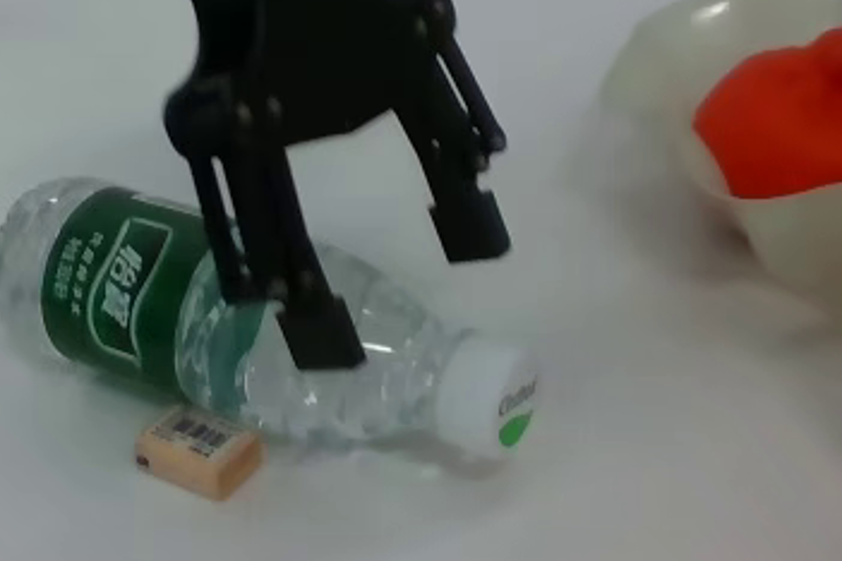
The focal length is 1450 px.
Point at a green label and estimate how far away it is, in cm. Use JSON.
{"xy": [118, 286], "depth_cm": 43.8}
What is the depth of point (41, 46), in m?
0.749
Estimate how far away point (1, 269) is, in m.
0.473
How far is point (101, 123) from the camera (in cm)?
66.0
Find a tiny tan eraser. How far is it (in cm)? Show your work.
Location: (200, 451)
Edges: (144, 429), (250, 474)
Size in the image = sqrt((250 - 144)**2 + (474 - 429)**2) = 115 px
Real size ~ 3.4 cm
Distance = focal length * real size / size in the image = 1450 * 3.4 / 115 = 42.9 cm
